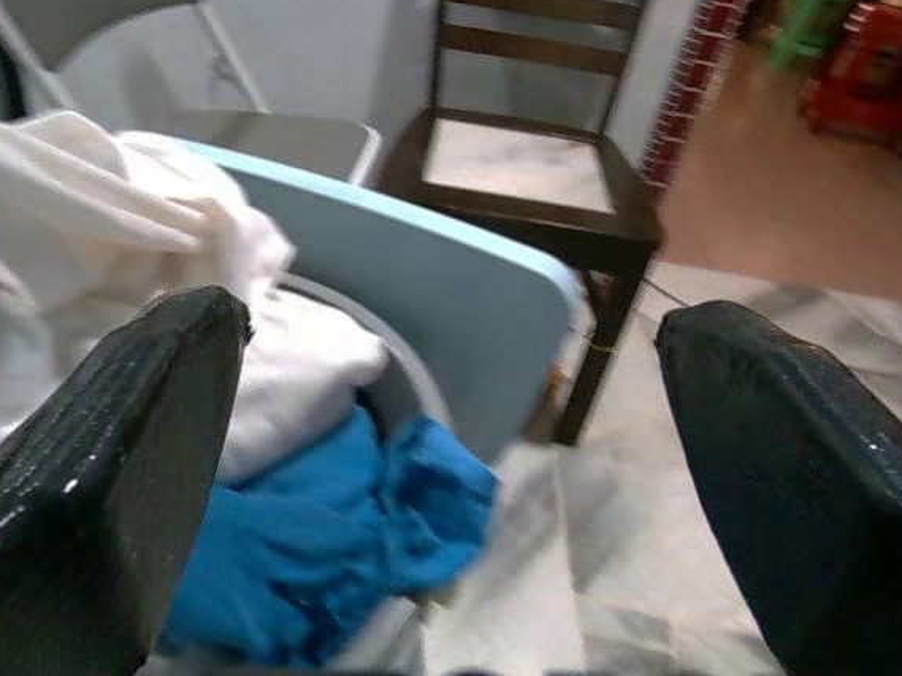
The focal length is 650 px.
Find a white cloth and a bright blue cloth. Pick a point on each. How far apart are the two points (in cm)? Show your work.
White cloth: pixel (89, 222), depth ≈ 24.2 cm
Bright blue cloth: pixel (354, 524), depth ≈ 28.3 cm
Difference in the image plane ≈ 16.0 cm
Depth difference = 28.3 − 24.2 = 4.1 cm
Straight-line distance = √(difference in the image plane² + depth difference²) = √(16.0² + 4.1²) = 16.5 cm
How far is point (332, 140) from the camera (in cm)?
100.8
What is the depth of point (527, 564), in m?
0.913
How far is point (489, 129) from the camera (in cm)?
108.8
